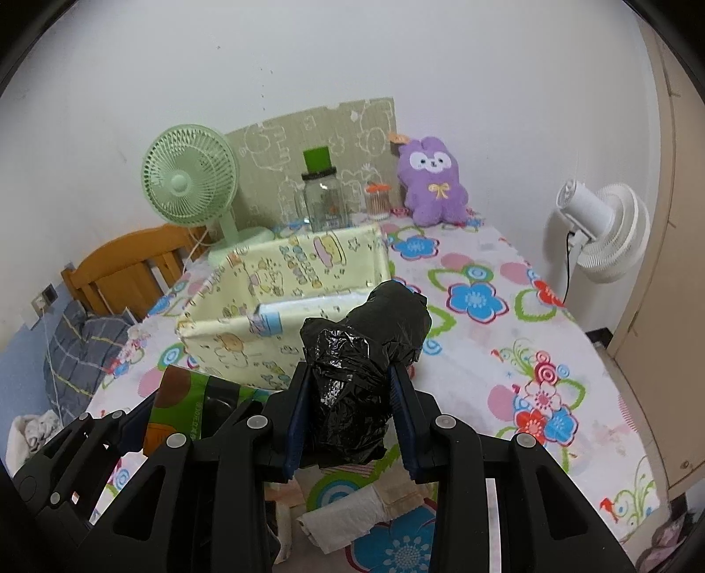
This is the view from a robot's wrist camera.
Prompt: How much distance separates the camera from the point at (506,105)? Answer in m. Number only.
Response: 0.455

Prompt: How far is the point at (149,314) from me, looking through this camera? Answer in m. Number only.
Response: 0.439

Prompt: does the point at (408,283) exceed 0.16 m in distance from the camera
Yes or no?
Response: yes

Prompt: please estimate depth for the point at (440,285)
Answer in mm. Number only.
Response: 353

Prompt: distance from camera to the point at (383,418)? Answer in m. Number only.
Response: 0.106

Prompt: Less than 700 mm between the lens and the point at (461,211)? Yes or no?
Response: yes

